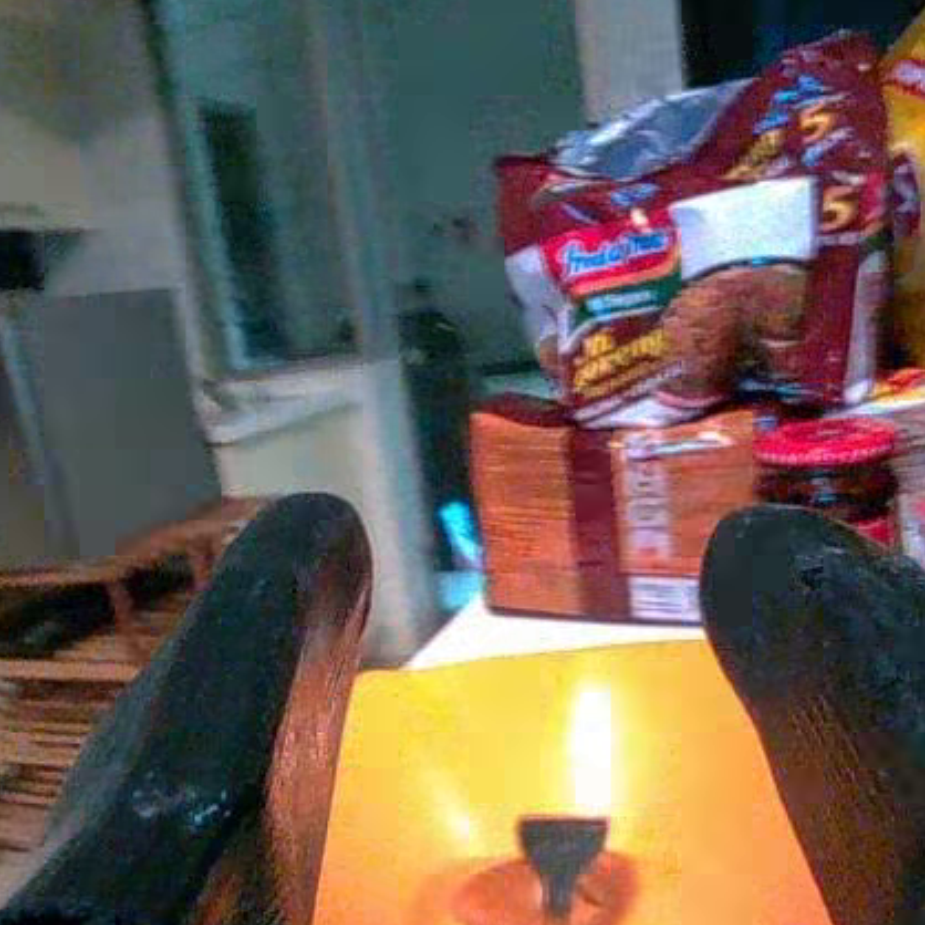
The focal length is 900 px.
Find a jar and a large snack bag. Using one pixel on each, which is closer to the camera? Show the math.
Jar: pixel (826, 468), depth ≈ 37.5 cm
Large snack bag: pixel (698, 253), depth ≈ 41.8 cm
Comparison: 37.5 < 41.8
Answer: jar
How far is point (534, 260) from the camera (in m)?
0.466
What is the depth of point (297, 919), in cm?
7.0
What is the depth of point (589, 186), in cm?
45.4
